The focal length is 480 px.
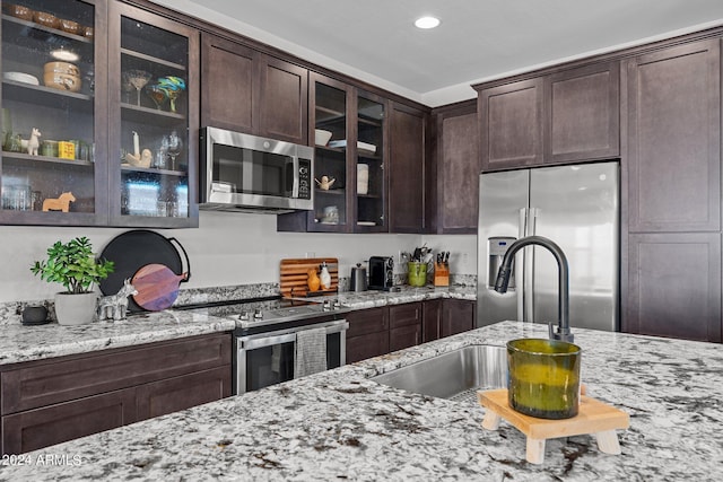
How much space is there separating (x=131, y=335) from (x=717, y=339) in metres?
3.11

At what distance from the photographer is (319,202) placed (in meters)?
3.43

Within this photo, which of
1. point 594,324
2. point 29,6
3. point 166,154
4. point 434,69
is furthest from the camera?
point 434,69

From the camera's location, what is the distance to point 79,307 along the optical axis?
222cm

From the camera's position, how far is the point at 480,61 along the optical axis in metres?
3.79

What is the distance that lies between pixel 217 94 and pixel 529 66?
252 cm

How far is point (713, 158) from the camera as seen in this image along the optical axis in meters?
2.80

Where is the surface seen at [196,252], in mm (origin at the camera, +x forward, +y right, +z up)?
(3020, -1037, -71)

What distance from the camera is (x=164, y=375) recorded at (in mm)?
2162

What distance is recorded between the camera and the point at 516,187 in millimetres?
3488

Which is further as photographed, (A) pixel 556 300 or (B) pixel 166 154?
(A) pixel 556 300

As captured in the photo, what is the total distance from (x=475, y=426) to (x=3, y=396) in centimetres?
167

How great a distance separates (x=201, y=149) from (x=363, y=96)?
153 centimetres

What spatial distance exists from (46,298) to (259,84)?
1.68m

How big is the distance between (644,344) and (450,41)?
2426mm

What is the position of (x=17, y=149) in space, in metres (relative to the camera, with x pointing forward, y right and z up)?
(2.12, -1.51, 0.40)

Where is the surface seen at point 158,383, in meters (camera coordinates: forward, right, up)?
(2.14, -0.90, -0.63)

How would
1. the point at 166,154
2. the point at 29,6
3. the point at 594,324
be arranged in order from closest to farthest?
the point at 29,6 → the point at 166,154 → the point at 594,324

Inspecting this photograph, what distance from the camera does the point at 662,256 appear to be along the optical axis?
2951 mm

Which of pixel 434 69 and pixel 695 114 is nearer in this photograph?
pixel 695 114

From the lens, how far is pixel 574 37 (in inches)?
131

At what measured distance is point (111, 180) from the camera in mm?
2352

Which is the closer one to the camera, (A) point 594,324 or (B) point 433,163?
(A) point 594,324
